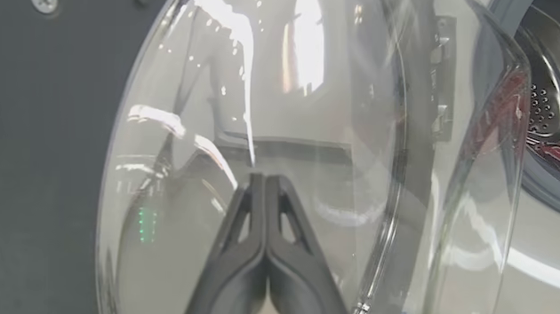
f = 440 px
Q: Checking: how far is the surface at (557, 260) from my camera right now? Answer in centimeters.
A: 46.9 cm.
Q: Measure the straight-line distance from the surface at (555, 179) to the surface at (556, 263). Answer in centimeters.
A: 9.5 cm.
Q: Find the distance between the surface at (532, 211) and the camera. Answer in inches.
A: 17.9 in.
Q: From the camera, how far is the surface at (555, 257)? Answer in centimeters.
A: 46.7 cm.
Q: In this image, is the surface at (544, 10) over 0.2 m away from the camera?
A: Yes.
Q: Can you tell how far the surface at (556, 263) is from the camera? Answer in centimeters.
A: 47.1 cm.
